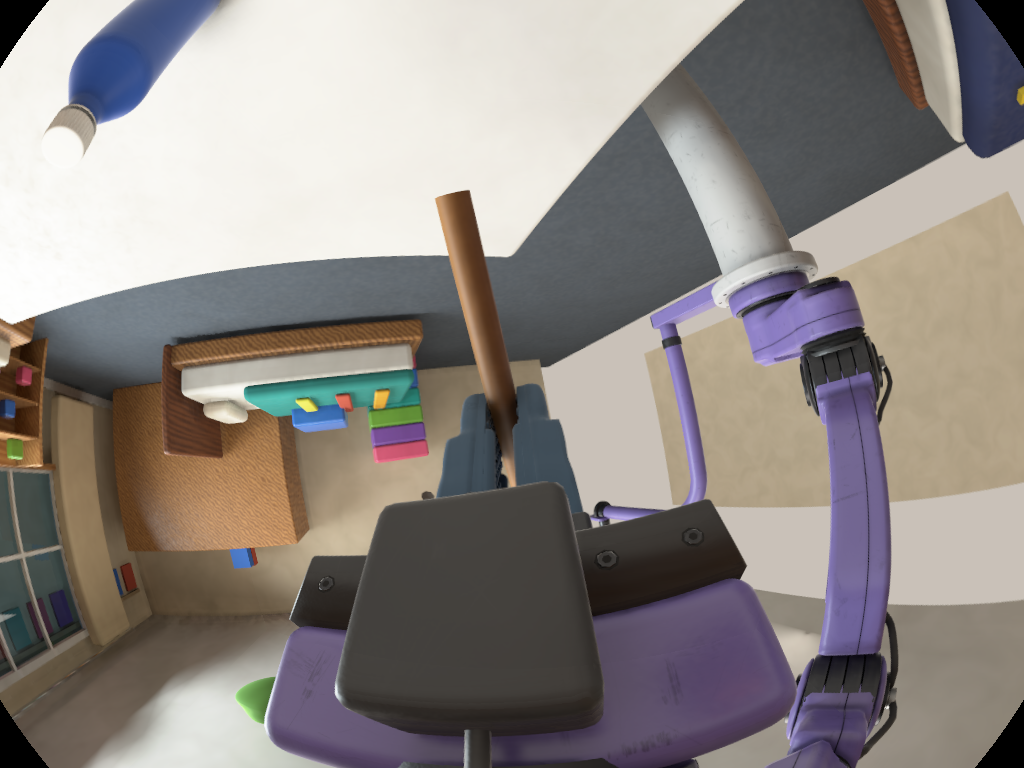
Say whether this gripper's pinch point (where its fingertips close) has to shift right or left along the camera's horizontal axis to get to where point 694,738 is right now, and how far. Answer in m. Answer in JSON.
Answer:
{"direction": "right", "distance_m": 0.027}

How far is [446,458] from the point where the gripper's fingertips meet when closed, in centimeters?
4.7

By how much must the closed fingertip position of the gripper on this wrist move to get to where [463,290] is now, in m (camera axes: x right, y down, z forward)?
(-0.015, -0.046, -0.038)

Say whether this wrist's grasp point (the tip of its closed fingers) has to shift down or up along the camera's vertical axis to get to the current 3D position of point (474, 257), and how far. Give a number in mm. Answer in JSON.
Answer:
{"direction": "up", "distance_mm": 56}

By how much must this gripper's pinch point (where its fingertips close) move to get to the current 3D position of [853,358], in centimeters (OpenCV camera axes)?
(30.9, -3.7, 6.6)

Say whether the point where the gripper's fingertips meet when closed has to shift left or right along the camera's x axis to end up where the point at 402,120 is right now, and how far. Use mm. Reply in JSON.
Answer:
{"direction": "left", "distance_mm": 122}

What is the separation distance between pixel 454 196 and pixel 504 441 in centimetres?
9.6

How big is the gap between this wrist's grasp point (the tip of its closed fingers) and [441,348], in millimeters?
3873

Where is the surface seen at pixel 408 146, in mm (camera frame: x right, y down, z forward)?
(-126, -290, 364)

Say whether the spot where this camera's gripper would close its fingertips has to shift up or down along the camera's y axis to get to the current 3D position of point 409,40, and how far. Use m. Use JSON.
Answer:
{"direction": "up", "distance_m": 0.332}

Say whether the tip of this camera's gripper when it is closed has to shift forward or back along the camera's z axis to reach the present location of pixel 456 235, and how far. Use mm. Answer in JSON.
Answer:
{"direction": "back", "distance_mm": 47}

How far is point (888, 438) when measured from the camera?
8.517 feet

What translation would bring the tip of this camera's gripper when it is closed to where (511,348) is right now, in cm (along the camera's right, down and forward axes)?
(-0.5, -45.6, 434.9)

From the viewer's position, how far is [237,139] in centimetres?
25.6

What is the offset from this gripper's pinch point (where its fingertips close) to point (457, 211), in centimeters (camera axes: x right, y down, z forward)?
(-1.6, -6.9, -5.1)

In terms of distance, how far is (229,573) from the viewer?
313.6cm

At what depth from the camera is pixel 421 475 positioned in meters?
4.437

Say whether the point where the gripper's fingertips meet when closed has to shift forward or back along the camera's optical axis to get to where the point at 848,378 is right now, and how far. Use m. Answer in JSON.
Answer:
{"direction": "forward", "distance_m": 0.069}
